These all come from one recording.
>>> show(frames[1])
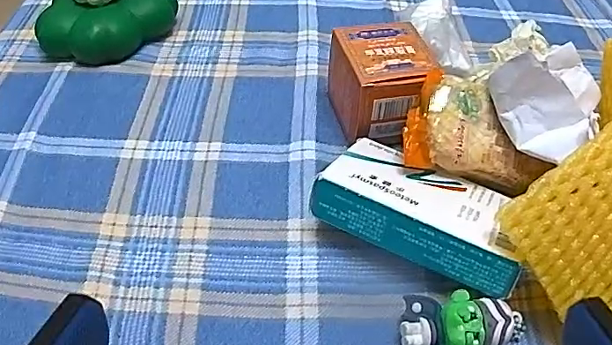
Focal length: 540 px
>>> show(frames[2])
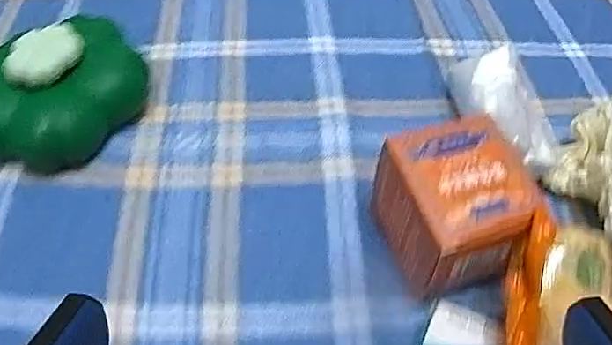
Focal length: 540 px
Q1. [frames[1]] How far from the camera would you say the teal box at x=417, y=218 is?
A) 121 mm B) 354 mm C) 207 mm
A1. C

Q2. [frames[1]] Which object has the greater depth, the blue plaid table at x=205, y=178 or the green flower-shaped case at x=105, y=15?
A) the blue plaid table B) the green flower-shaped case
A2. B

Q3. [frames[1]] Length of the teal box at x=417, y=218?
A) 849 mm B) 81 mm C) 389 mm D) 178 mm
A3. B

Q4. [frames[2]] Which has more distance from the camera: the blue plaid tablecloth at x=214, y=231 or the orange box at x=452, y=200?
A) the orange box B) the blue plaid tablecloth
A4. B

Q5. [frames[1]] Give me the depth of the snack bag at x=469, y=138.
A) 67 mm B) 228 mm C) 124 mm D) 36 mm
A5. B

